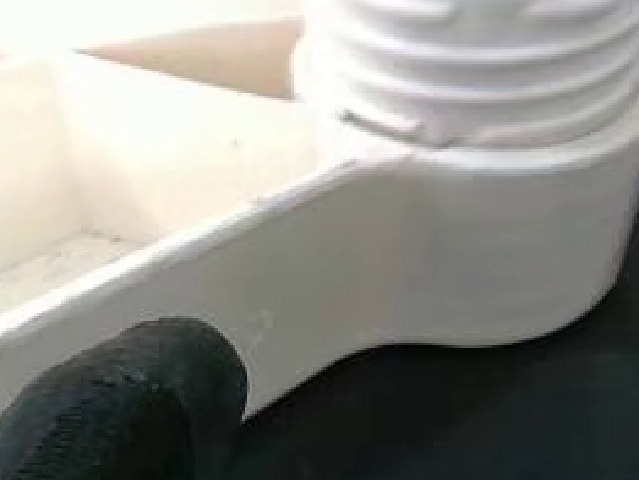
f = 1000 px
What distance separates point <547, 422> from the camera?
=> 16.9 cm.
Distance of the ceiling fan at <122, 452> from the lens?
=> No ceiling fan in this image.
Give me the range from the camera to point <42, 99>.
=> 20.5 cm.
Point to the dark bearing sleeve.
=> Not in this picture.
